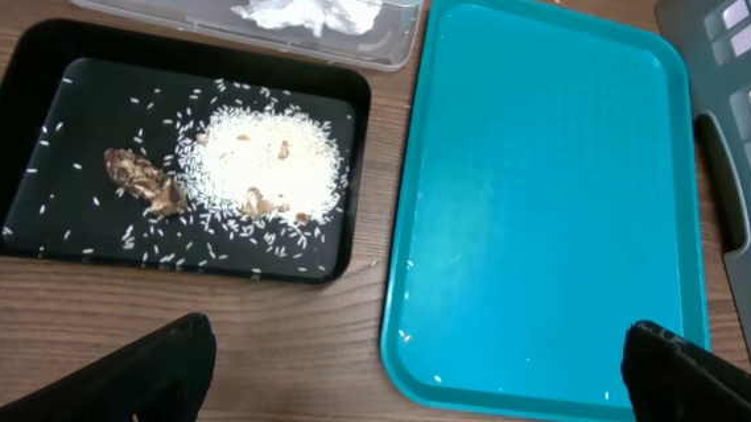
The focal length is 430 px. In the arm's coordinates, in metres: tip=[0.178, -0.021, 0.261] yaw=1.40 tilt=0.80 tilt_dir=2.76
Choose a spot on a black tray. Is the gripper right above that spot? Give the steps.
Black tray: at (119, 65)
Going straight down, the gripper lands at: (345, 328)
Gap right in the image ~ -0.208 m
Gap up in the image ~ 0.212 m
Image right, in the arm's axes = (cos(yaw), sin(yaw)) = (cos(1.40), sin(1.40)) = (0.170, 0.985)
Image up, in the arm's axes = (-sin(yaw), cos(yaw)) = (-0.985, 0.170)
Move = gap right * image right + gap up * image up = -0.208 * (0.170, 0.985) + 0.212 * (-0.985, 0.170) = (-0.244, -0.169) m
Target = tip + move = (0.178, -0.021) + (-0.244, -0.169) = (-0.066, -0.190) m
Distance to move = sqrt((-0.244)**2 + (-0.169)**2) = 0.297 m
Lined up (within 0.02 m)? 0.297 >= 0.02, so no
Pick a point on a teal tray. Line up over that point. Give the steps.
Teal tray: at (547, 236)
Going straight down, the gripper lands at: (345, 328)
Gap right in the image ~ 0.182 m
Gap up in the image ~ 0.084 m
Image right, in the arm's axes = (cos(yaw), sin(yaw)) = (cos(1.40), sin(1.40)) = (0.170, 0.985)
Image up, in the arm's axes = (-sin(yaw), cos(yaw)) = (-0.985, 0.170)
Move = gap right * image right + gap up * image up = 0.182 * (0.170, 0.985) + 0.084 * (-0.985, 0.170) = (-0.052, 0.194) m
Target = tip + move = (0.178, -0.021) + (-0.052, 0.194) = (0.126, 0.173) m
Distance to move = sqrt((-0.052)**2 + 0.194**2) = 0.201 m
Lined up to begin with (within 0.02 m)? 0.201 >= 0.02, so no
